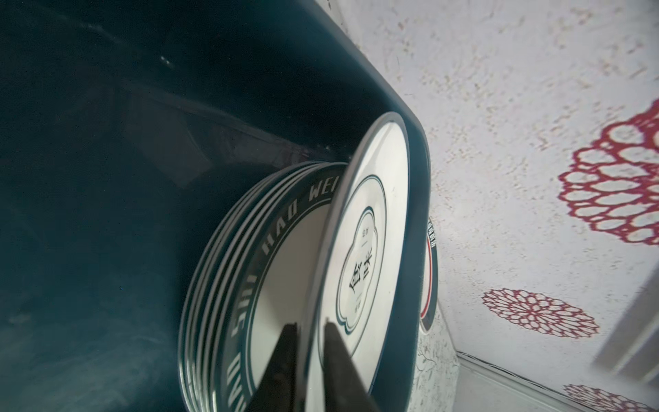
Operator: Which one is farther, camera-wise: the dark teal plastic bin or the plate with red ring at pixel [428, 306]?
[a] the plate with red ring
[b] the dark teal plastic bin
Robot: [a]
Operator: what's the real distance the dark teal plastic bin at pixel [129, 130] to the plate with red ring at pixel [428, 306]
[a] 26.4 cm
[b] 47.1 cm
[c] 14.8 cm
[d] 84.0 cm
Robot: [b]
